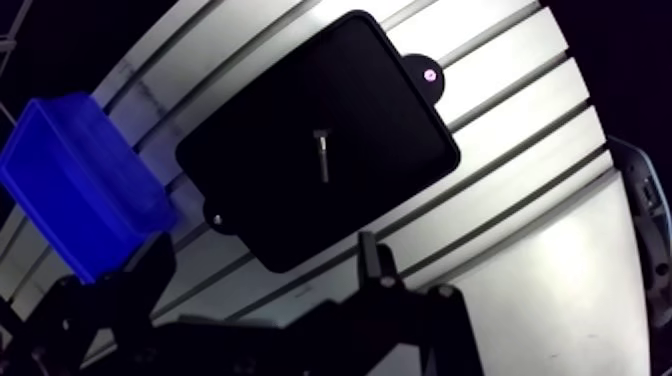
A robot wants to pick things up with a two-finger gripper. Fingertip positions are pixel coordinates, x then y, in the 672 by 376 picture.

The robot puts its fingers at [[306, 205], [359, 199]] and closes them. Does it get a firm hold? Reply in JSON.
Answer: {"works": false, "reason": "misses"}

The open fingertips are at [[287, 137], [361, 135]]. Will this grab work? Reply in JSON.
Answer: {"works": true}

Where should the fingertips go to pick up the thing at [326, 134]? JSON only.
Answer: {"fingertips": [[295, 131], [351, 148]]}

